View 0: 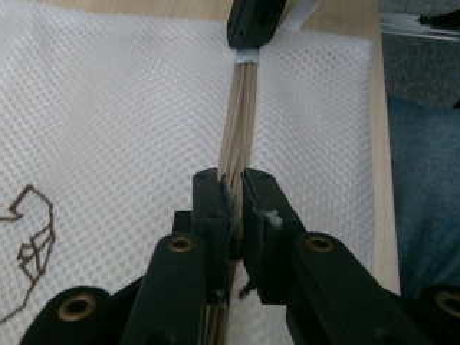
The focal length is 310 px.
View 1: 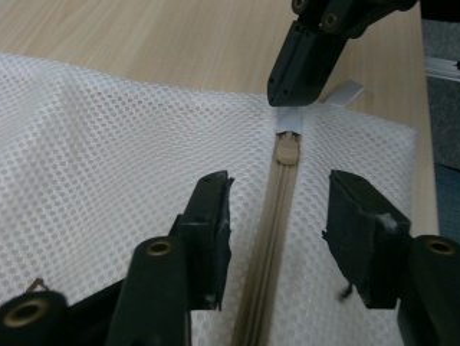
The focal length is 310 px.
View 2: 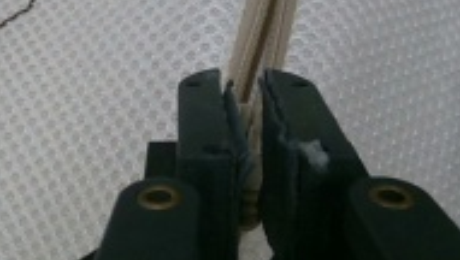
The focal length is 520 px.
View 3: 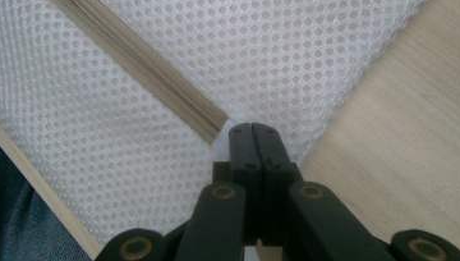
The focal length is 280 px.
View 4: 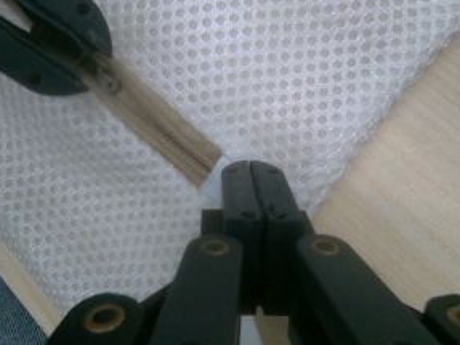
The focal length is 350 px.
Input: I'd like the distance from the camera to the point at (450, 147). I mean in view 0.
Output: From where the picture was taken, the point at (450, 147) is about 20.1 centimeters away.
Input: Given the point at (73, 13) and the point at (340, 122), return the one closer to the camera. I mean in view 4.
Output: Comparing the point at (73, 13) and the point at (340, 122), the smaller distance from the camera belongs to the point at (73, 13).
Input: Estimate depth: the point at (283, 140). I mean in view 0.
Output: Relative to the camera, the point at (283, 140) sits at a depth of 15.5 centimeters.
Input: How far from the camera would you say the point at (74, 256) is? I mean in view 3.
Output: From where the picture was taken, the point at (74, 256) is about 15.1 centimeters away.
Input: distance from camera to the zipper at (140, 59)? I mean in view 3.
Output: The zipper at (140, 59) sits 11.8 centimeters from the camera.
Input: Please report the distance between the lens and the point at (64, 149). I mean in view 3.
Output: In camera coordinates, the point at (64, 149) has a depth of 12.0 centimeters.
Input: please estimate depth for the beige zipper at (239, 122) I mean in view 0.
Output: The camera sees the beige zipper at (239, 122) at a depth of 16.1 centimeters.
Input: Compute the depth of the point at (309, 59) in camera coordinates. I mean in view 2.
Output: The distance between the camera and the point at (309, 59) comes out to 16.0 centimeters.
